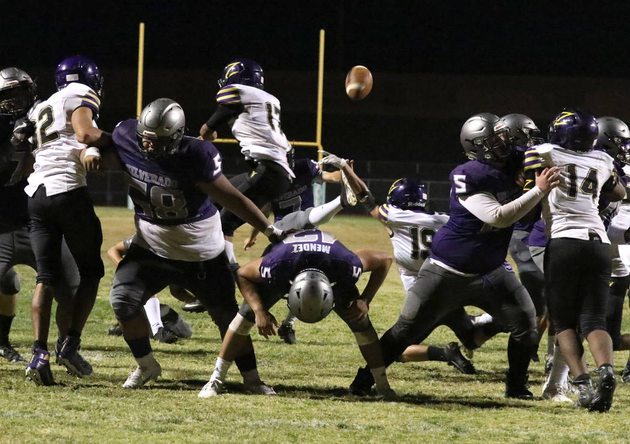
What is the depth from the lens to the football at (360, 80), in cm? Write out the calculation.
Edges: (358, 65), (358, 99)
True span across the view ≈ 31.8 cm
Span in the image = 99 − 65 = 34 px
Focal length ≈ 1780 px
Distance from the camera = focal length × true span ÷ span in the image = 1780 × 31.8 ÷ 34 = 1664.8 cm
